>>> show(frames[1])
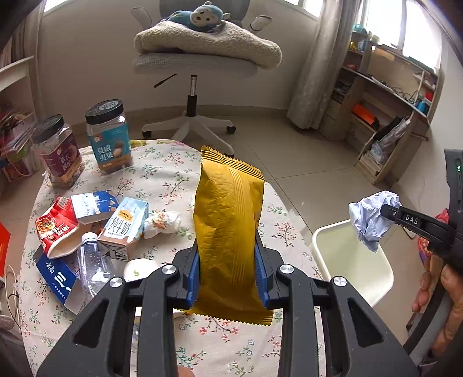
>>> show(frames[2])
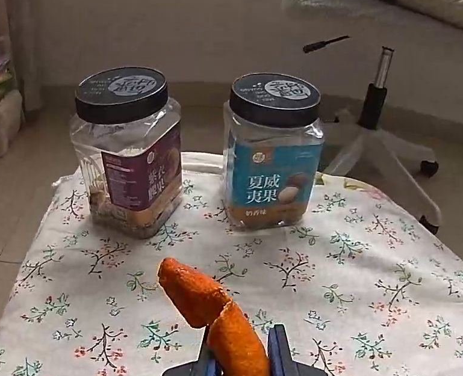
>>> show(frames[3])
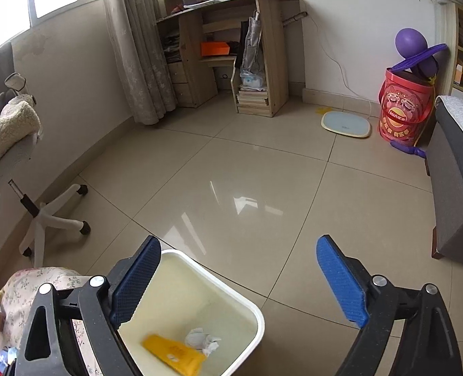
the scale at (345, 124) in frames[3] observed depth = 96 centimetres.
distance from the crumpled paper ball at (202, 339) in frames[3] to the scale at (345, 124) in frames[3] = 112 centimetres.
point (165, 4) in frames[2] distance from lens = 110 centimetres.
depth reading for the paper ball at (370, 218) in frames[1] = 20 centimetres.
